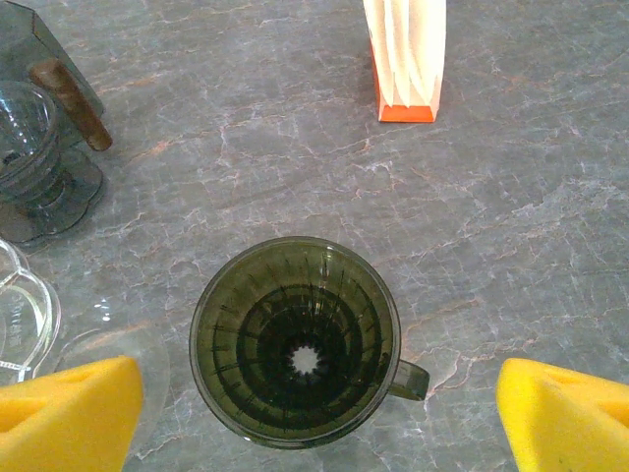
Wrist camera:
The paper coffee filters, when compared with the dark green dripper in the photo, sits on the right.
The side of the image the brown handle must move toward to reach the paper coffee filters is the right.
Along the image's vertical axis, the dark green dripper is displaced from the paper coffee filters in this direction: down.
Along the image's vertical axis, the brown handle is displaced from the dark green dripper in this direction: up.
